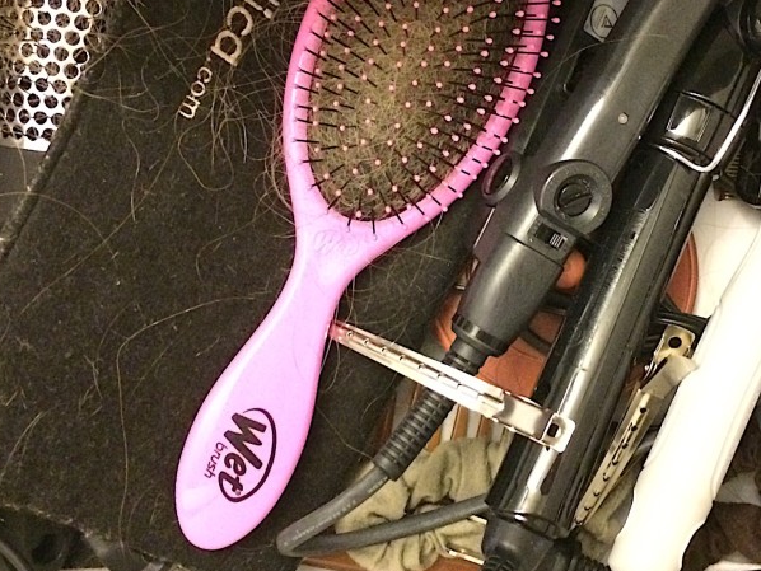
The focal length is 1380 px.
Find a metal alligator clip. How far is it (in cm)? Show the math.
Position in the image: (461, 388)
Opposite edges: (331, 326), (568, 438)
Size in the image = √((568 − 331)² + (438 − 326)²) = 262 px
True size ≈ 7.6 cm
Depth = focal length × true size ÷ size in the image = 1380 × 7.6 ÷ 262 = 40.0 cm
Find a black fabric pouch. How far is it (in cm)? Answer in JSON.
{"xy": [205, 164], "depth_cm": 42.1}
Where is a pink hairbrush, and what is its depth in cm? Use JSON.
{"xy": [374, 143], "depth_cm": 42.3}
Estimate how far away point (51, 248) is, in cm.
40.2
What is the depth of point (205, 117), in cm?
42.0
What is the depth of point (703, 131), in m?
0.416
